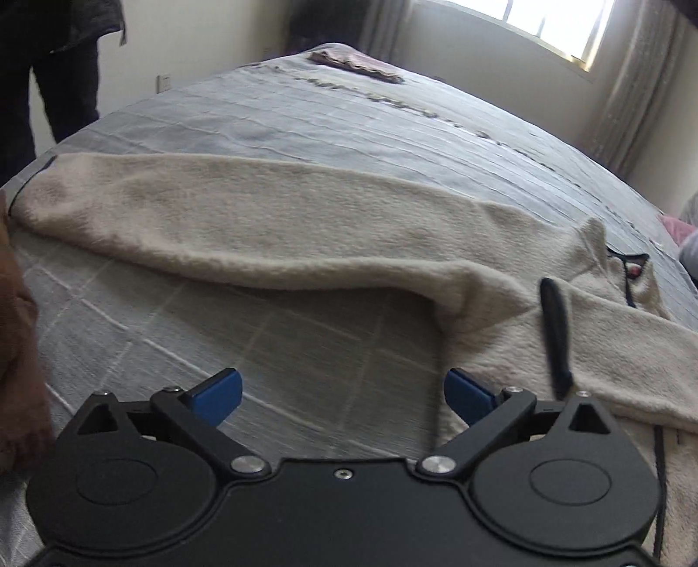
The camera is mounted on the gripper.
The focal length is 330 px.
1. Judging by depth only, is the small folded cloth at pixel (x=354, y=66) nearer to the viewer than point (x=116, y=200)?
No
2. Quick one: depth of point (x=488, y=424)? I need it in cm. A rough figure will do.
The depth is 7 cm.
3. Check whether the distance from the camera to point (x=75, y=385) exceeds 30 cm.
No
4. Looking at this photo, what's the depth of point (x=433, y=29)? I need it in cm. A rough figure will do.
Estimated at 157 cm.
